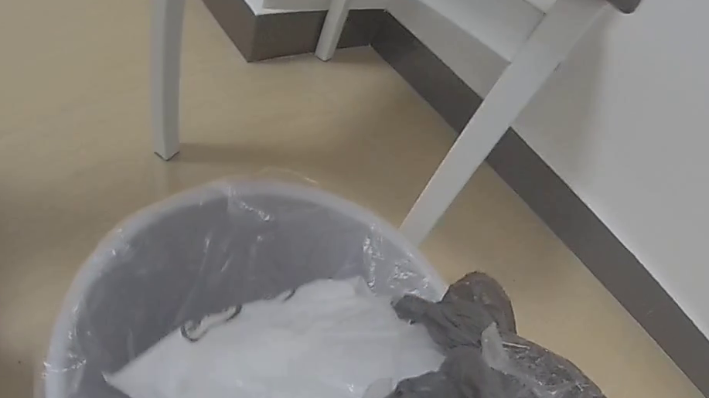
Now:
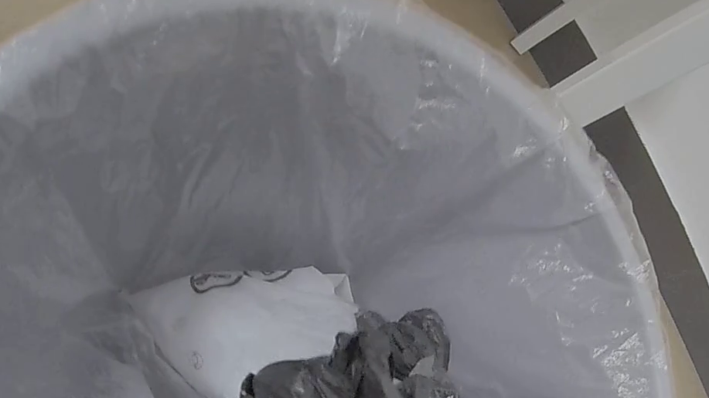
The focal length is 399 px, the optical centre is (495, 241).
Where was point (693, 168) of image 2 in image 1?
[633, 211]
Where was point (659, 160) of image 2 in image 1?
[603, 212]
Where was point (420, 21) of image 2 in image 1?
[278, 188]
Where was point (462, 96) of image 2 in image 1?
[312, 216]
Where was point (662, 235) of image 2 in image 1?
[628, 277]
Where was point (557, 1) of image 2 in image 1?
[484, 105]
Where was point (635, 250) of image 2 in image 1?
[434, 278]
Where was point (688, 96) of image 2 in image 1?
[607, 152]
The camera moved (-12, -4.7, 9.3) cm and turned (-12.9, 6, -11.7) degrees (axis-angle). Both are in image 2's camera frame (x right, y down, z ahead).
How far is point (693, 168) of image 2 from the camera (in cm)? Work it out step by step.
Match in image 1: (633, 211)
Lens distortion: too large to triangulate
Depth by eye ≈ 58.8 cm
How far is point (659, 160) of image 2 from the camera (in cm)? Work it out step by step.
Match in image 1: (603, 212)
Lens distortion: too large to triangulate
Depth by eye ≈ 61.2 cm
